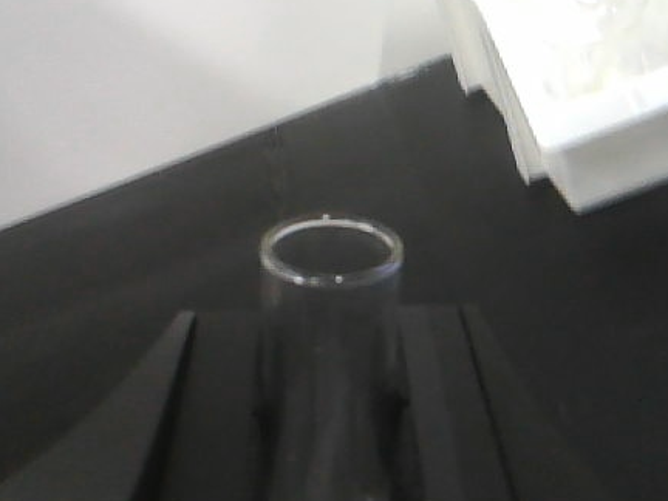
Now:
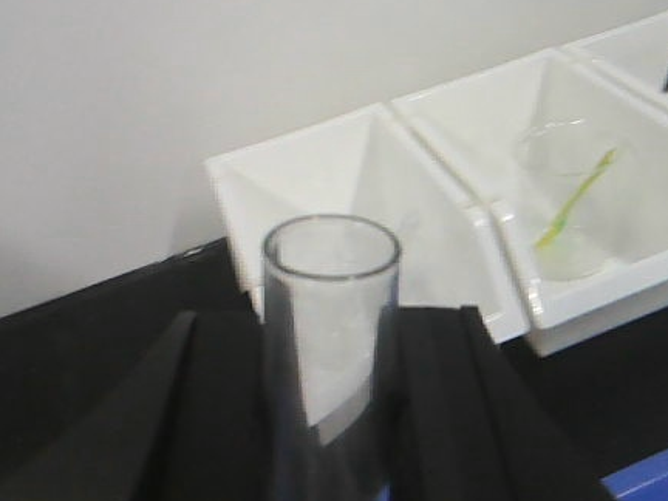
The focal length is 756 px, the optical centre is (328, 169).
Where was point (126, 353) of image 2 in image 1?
[333, 160]
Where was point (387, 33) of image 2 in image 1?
out of view
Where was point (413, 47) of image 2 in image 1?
out of view
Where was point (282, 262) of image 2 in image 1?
moved
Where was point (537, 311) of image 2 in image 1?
out of view
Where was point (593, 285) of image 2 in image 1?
out of view
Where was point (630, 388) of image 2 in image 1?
out of view
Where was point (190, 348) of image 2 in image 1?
on the gripper
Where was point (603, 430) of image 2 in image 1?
out of view
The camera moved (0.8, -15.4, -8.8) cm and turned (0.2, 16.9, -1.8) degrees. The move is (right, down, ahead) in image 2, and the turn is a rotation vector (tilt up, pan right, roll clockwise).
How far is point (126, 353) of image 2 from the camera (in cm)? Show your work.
Same point in image 1: (333, 160)
Lens distortion: small
Corrected for the turn = (333, 160) rotated by (-0.2, -16.9, 1.8) degrees = (104, 159)
Parallax in y = 159 − 353 = -194 px
Pixels from centre = 159 − 169 = -10 px
Depth = (focal length × move down − pixels from centre × move ahead) ÷ parallax = (756 × (-15.4) − (-10) × (-8.8)) ÷ (-194) = (-11642.4 − 88) ÷ (-194) = -11730.4 ÷ (-194) = 60.5 cm
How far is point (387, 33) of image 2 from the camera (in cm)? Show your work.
Same point in image 1: out of view, so can't triangulate
Estimated depth ≈ 66.6 cm
